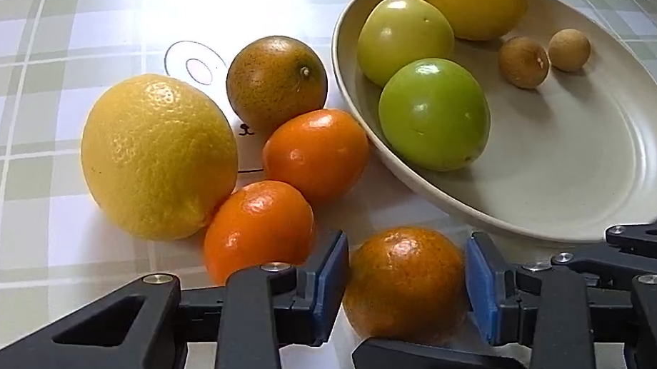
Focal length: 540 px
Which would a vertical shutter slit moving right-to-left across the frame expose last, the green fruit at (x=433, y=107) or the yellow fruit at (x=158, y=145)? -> the yellow fruit
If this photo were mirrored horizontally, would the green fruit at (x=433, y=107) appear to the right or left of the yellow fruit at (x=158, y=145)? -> left
